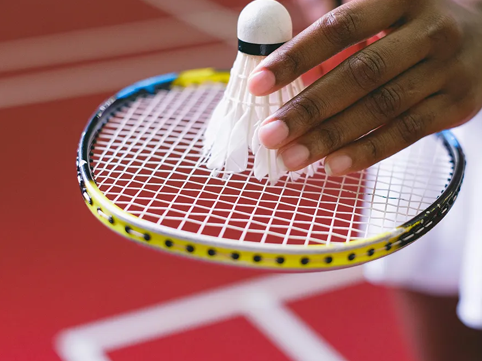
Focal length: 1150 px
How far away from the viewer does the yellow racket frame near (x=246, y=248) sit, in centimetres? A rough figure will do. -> 47 centimetres
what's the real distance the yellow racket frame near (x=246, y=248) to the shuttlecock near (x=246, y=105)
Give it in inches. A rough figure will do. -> 4 inches
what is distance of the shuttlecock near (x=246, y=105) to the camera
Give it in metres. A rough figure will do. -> 0.56 metres
